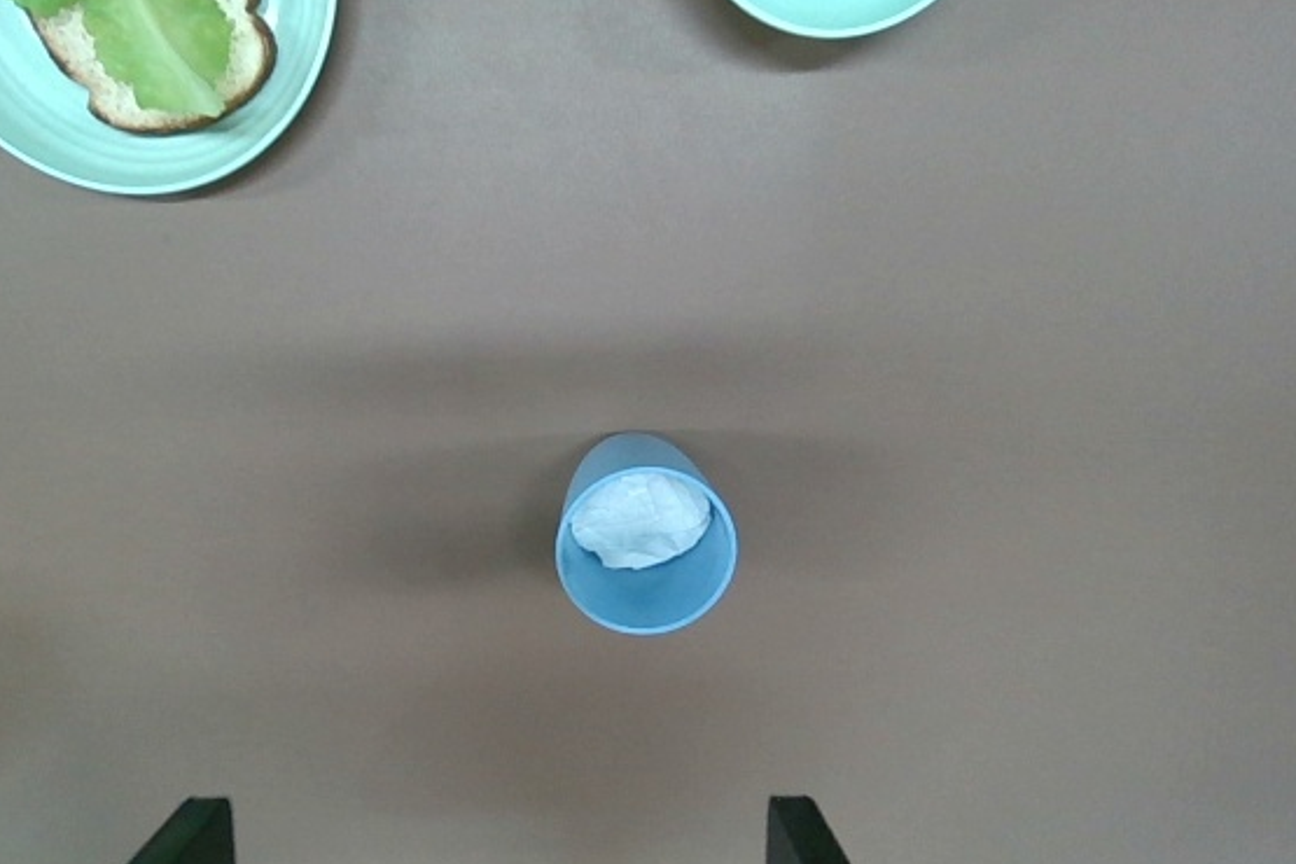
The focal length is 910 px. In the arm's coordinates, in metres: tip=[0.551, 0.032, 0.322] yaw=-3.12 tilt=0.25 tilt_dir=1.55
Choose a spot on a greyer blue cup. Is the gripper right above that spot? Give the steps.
Greyer blue cup: pixel (659, 598)
Going straight down, the gripper lands at: (545, 385)
Offset right in the picture ≈ 0.054 m
Offset up in the picture ≈ -0.085 m
Picture right, in the arm's axes = (cos(yaw), sin(yaw)) = (cos(-3.12), sin(-3.12)) = (-1.000, -0.022)
Picture up, in the arm's axes = (-sin(yaw), cos(yaw)) = (0.022, -1.000)
Move = offset right * picture right + offset up * picture up = 0.054 * (-1.000, -0.022) + (-0.085) * (0.022, -1.000) = (-0.056, 0.084) m
Target = tip + move = (0.551, 0.032) + (-0.056, 0.084) = (0.495, 0.116) m
Length of the move = sqrt((-0.056)^2 + 0.084^2) = 0.101 m
Lined up (within 0.02 m)? 0.101 >= 0.02, so no
